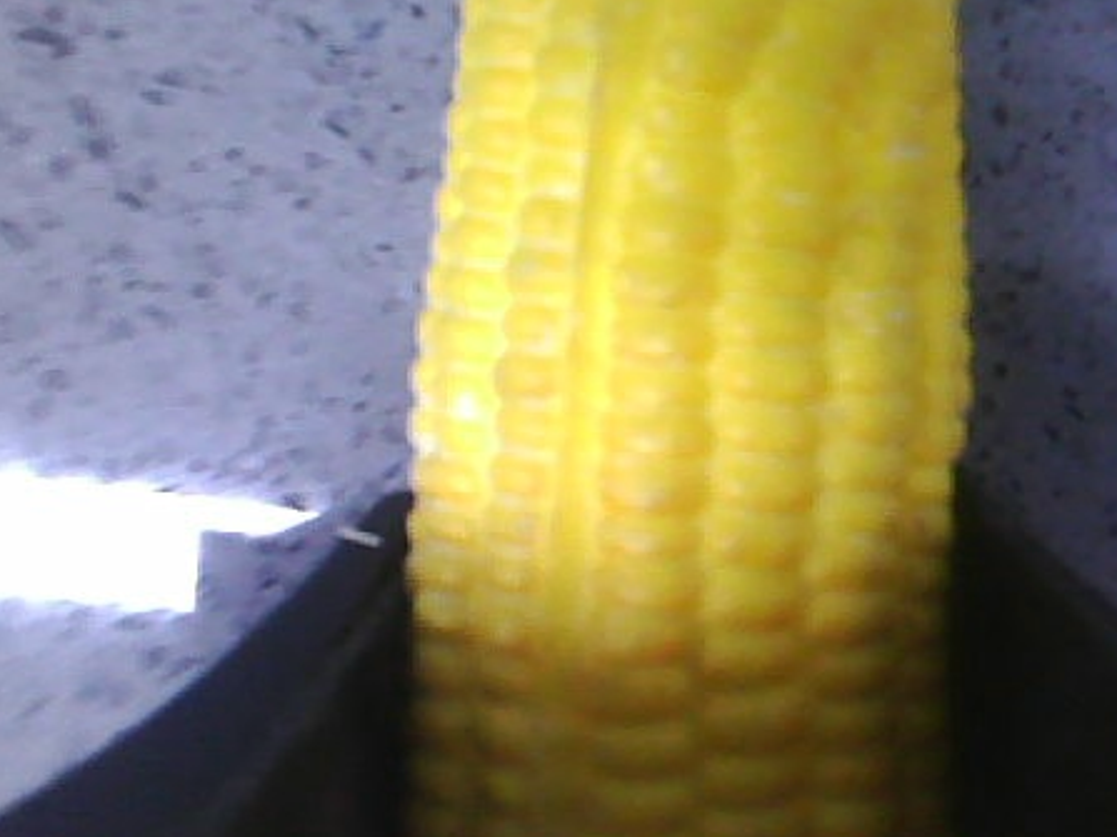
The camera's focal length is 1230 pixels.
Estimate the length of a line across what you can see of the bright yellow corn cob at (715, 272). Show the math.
Real span: about 4.5 cm
Edge pixels: (434, 270), (964, 274)
Span in pixels = sqrt((964 - 434)^2 + (274 - 270)^2) = 530 px
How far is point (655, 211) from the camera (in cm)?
9.3
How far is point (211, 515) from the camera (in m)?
0.142
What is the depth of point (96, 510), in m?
0.141
